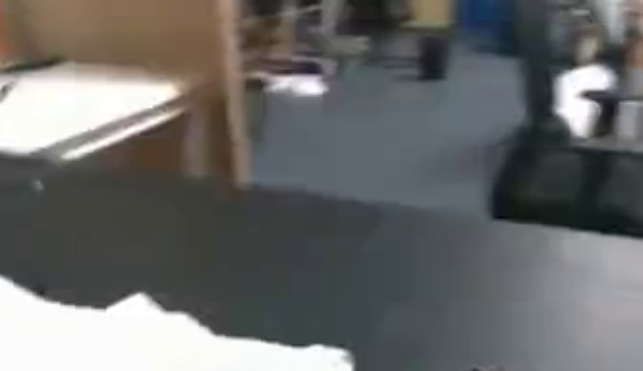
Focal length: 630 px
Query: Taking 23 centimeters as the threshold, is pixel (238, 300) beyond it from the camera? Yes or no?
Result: yes
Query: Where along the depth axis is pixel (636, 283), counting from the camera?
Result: About 49.2 centimeters.
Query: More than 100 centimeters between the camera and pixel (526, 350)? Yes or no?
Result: no
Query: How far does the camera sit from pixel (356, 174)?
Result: Its depth is about 335.5 centimeters.
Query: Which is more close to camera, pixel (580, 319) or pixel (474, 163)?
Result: That would be pixel (580, 319).
